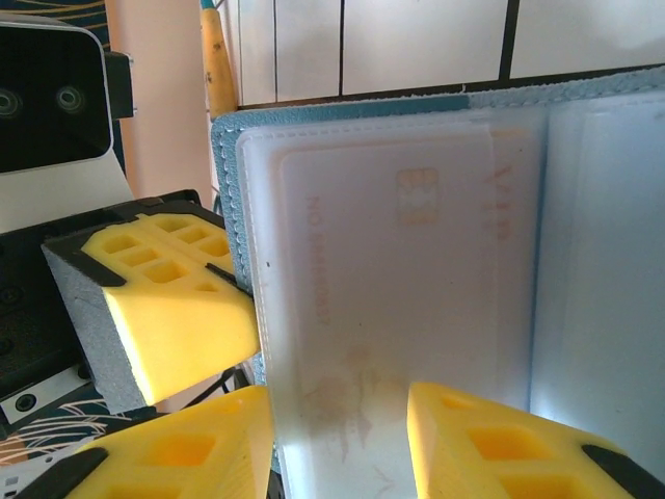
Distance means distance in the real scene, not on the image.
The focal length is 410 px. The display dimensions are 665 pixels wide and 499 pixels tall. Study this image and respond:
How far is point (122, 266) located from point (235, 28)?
0.319 meters

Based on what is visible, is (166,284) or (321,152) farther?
(166,284)

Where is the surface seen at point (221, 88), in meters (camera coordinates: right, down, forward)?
(-0.100, -0.150, 0.372)

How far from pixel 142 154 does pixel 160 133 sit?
0.130 ft

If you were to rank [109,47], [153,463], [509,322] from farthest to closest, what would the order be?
[109,47], [509,322], [153,463]

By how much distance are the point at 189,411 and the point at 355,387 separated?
1.34 inches

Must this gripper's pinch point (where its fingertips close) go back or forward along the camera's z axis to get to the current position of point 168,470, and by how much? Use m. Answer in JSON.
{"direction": "back", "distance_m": 0.035}

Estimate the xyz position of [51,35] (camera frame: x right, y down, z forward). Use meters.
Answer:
(-0.088, -0.068, 0.128)

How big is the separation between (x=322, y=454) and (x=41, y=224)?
11.7cm

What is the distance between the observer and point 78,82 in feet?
0.457

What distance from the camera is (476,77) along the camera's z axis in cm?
11.7

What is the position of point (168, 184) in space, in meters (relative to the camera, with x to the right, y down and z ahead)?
(-0.246, -0.105, 0.617)

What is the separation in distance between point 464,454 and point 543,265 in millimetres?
43

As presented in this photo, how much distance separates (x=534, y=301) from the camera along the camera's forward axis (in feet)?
0.282

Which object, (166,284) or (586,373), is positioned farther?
(166,284)

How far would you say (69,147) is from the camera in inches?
5.68

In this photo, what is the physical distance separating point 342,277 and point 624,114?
0.057 meters

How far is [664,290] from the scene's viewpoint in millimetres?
69

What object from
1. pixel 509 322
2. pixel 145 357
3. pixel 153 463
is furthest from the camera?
pixel 145 357

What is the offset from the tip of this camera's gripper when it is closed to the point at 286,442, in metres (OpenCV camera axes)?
(-0.013, 0.009, 0.000)

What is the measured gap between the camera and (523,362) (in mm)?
90

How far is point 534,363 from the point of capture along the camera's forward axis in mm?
90

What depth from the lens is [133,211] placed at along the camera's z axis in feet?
0.480

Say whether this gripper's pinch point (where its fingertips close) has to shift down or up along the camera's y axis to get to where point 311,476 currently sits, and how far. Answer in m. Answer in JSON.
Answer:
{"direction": "down", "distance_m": 0.018}

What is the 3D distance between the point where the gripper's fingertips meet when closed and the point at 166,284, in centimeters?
5.5

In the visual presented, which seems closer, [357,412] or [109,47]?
[357,412]

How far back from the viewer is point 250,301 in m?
0.103
